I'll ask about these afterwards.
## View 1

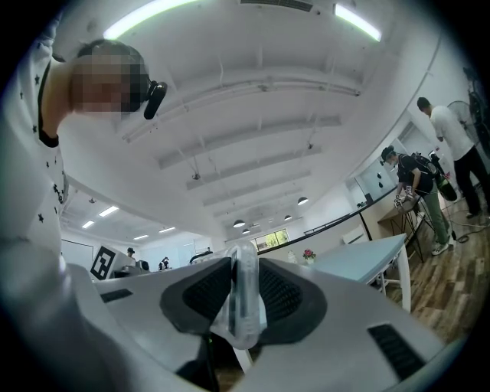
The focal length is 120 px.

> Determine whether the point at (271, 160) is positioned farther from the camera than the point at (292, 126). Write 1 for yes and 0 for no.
1
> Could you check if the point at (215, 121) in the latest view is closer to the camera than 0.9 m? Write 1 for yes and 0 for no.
0
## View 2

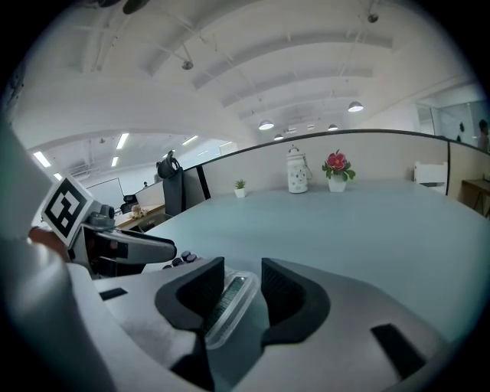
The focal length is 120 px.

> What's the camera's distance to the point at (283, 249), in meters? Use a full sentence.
The z-distance from the camera to the point at (283, 249) is 0.20 m.
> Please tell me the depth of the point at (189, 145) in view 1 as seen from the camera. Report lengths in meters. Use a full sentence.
Measured from the camera, the point at (189, 145) in view 1 is 2.46 m away.
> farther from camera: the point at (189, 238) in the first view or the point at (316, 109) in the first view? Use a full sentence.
Of the point at (189, 238) in the first view and the point at (316, 109) in the first view, the camera is farther from the point at (189, 238) in the first view.
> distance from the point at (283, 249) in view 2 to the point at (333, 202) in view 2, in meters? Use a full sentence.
Taking depth into account, the point at (283, 249) in view 2 and the point at (333, 202) in view 2 are 0.24 m apart.
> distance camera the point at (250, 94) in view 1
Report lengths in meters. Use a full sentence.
Relative to the camera, the point at (250, 94) in view 1 sits at a depth of 1.68 m.
